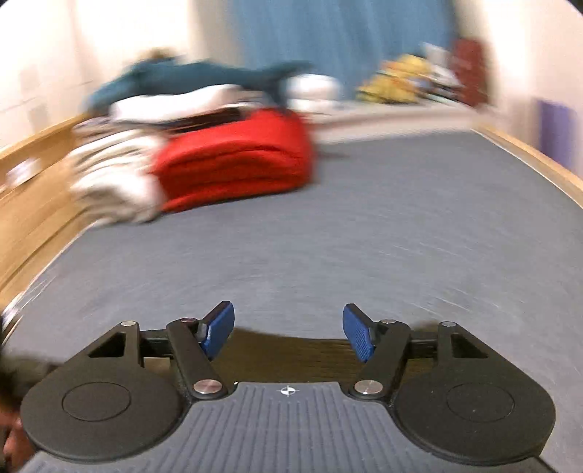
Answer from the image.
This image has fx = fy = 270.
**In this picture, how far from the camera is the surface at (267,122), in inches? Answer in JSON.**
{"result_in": 35.0}

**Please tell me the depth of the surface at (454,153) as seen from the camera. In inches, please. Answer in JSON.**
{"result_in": 34.8}

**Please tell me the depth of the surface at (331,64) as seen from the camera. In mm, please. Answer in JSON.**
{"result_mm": 1590}

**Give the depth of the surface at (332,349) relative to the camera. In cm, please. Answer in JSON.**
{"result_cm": 33.9}

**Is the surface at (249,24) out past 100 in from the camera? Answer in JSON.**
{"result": false}

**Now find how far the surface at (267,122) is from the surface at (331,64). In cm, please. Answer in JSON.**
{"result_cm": 115.7}

